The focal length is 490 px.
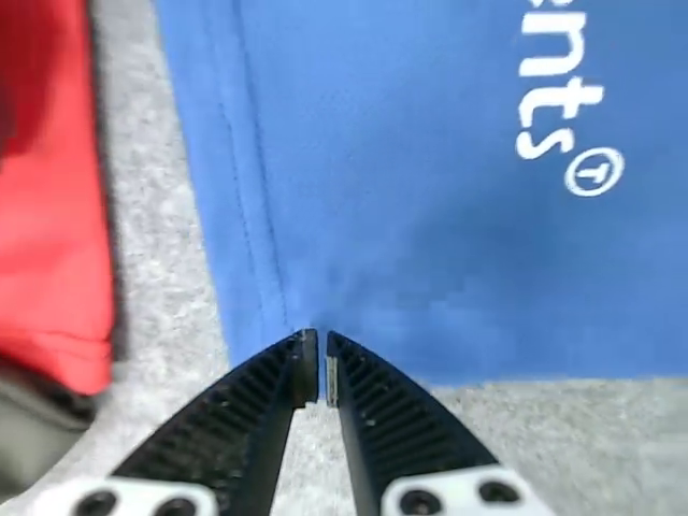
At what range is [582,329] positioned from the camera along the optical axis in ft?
0.477

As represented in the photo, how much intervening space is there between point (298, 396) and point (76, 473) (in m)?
0.120

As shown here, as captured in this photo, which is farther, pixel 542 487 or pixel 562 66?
pixel 542 487

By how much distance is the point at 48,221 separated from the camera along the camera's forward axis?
0.129m

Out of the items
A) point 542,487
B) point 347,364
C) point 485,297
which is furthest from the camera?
point 542,487

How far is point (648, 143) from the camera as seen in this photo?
4.84 inches

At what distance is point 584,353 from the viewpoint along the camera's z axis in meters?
0.151

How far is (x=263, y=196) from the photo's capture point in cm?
12.7

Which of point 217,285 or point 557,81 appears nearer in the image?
point 557,81

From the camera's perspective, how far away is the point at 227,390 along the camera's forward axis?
0.099m

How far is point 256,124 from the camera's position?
0.387 feet

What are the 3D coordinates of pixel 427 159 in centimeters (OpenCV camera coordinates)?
(2.4, -2.4, 12.3)

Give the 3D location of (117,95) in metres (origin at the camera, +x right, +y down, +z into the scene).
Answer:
(-0.051, -0.038, 0.117)

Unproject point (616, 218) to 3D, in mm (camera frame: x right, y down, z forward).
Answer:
(76, -9, 132)

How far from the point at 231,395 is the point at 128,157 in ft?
0.220

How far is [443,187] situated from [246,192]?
51 mm

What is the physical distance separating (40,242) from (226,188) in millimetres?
53

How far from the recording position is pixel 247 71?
0.368 feet

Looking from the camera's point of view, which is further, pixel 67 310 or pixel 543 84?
pixel 67 310

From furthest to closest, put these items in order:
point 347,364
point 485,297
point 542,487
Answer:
point 542,487 → point 485,297 → point 347,364

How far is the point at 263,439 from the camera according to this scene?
0.292 ft

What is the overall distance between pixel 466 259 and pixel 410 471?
69 millimetres

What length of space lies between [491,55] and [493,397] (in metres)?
0.108
